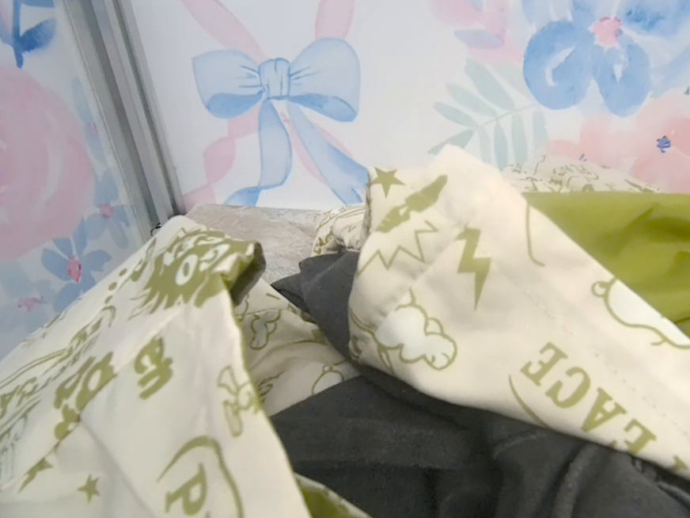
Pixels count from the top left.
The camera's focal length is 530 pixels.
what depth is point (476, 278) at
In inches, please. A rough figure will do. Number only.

6

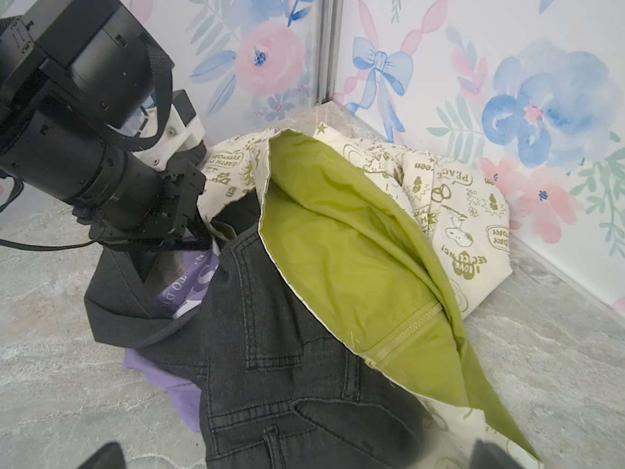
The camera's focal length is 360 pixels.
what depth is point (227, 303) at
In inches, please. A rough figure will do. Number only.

13

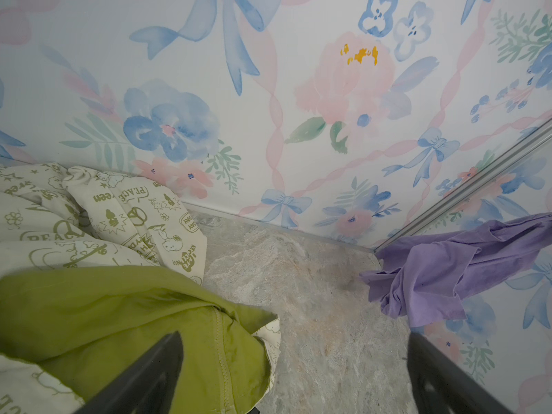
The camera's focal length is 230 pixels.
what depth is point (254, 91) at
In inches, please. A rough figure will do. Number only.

16

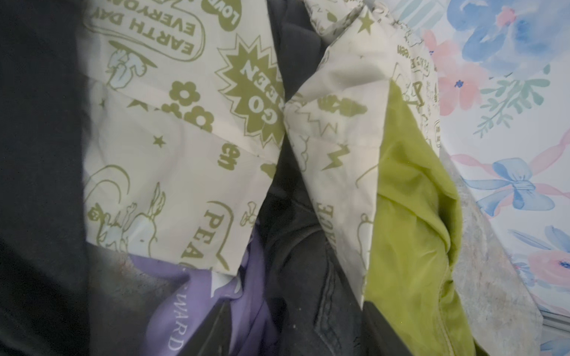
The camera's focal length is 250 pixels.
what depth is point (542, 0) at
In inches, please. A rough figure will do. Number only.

11

